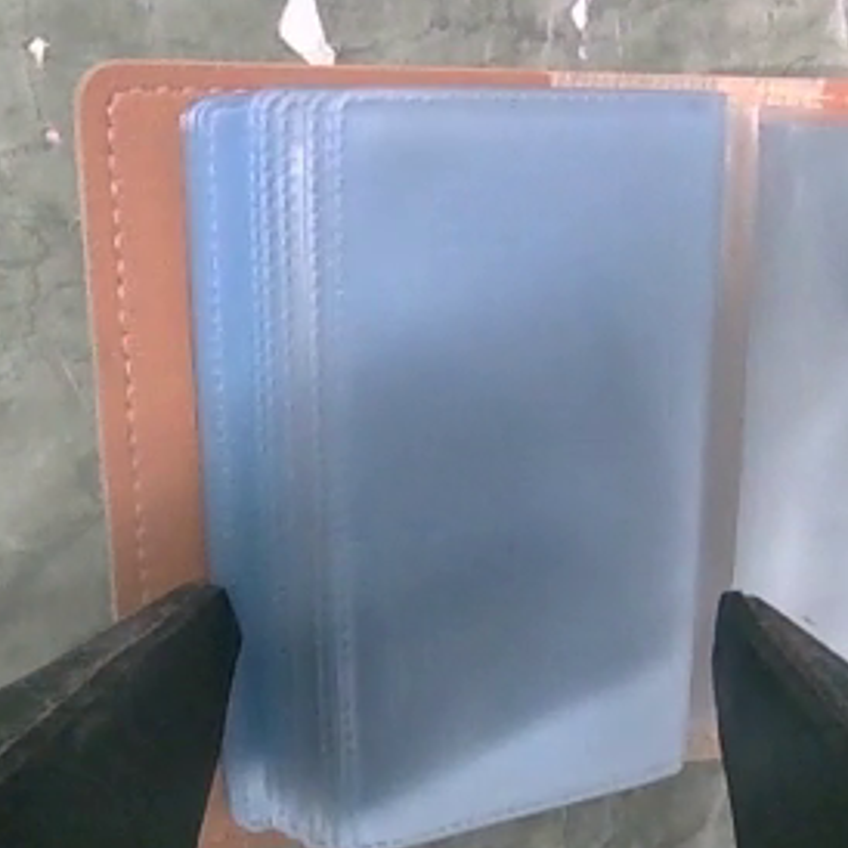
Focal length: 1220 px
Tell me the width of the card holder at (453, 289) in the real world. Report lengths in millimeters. About 66 mm.
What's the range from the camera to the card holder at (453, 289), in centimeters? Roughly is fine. About 14 cm.
